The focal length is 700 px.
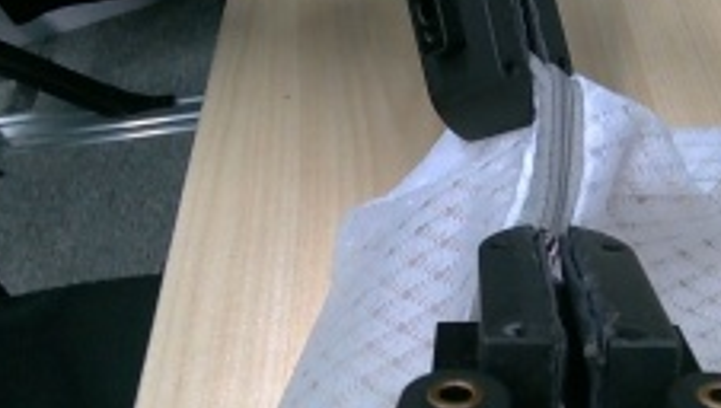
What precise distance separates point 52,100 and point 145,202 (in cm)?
35.9

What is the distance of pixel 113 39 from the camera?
147.5 centimetres

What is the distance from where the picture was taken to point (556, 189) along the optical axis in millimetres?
126

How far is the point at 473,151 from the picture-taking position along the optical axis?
0.511 feet

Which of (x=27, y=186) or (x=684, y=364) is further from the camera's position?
(x=27, y=186)

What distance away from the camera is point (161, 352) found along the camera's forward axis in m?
0.19

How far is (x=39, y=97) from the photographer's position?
1.40 metres

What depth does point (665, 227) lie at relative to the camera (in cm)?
16.1

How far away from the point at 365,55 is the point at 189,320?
10.8 centimetres

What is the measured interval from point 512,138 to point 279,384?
0.08 meters

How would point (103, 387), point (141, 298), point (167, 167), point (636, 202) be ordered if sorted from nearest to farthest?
point (636, 202) → point (103, 387) → point (141, 298) → point (167, 167)

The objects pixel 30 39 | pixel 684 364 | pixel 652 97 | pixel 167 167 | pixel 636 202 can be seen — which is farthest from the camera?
pixel 30 39

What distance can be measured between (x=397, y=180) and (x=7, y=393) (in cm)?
13.6

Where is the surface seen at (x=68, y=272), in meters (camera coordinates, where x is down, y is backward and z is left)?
(0.104, -1.114, 0.425)

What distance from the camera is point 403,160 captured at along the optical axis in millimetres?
210

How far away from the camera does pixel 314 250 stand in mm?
198

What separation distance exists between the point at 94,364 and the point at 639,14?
0.21 meters

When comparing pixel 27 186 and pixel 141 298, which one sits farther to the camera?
pixel 27 186

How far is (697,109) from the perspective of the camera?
0.636ft

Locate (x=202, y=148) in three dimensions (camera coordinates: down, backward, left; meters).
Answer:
(-0.018, -0.234, 0.049)

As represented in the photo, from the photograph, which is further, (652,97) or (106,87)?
(106,87)

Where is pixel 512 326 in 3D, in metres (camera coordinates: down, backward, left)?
(0.013, -0.074, -0.017)

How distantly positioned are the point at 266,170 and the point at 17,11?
126.1cm
